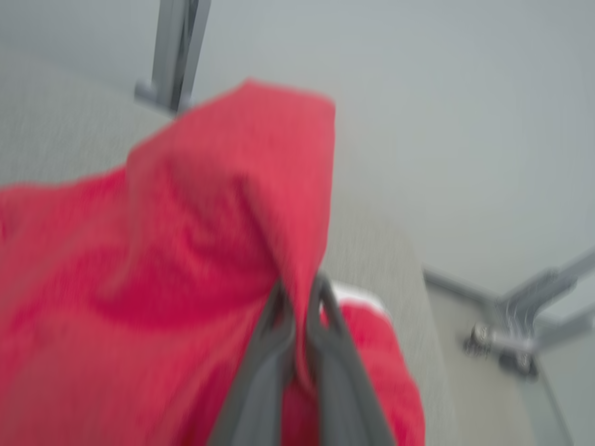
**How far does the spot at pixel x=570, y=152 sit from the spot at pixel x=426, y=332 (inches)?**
21.5

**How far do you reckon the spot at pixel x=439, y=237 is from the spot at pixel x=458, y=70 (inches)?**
14.6

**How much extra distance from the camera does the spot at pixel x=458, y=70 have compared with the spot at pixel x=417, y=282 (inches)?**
7.8

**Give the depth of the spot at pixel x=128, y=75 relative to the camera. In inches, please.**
23.7

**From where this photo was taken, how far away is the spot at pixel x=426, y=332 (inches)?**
11.9

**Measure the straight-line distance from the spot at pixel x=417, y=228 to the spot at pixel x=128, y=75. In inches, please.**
25.8

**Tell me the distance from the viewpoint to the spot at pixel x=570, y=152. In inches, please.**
24.3

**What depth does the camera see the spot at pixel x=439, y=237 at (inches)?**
31.1

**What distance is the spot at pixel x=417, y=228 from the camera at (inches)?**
30.5

